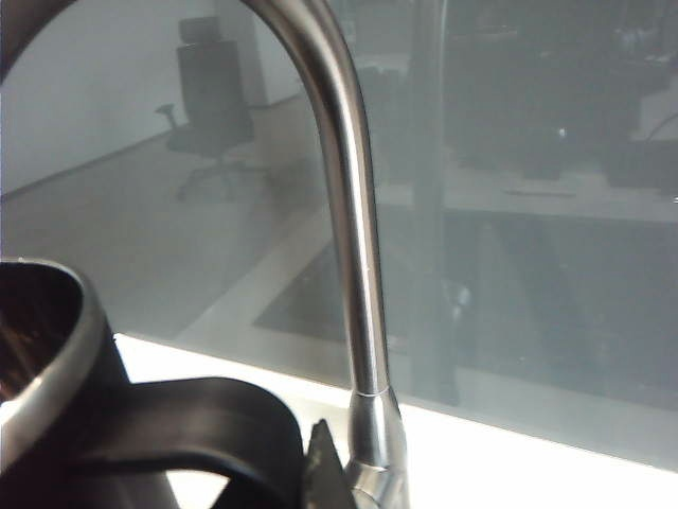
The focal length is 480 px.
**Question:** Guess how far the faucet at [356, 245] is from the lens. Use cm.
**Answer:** 25.3 centimeters

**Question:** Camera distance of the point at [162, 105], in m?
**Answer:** 0.347 meters

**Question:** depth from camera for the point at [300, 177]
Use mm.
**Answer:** 333 millimeters

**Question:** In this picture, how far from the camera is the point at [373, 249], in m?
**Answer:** 0.260 meters

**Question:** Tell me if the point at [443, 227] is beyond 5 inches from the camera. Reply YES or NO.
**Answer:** YES

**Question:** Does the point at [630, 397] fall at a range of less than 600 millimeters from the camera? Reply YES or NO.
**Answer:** YES

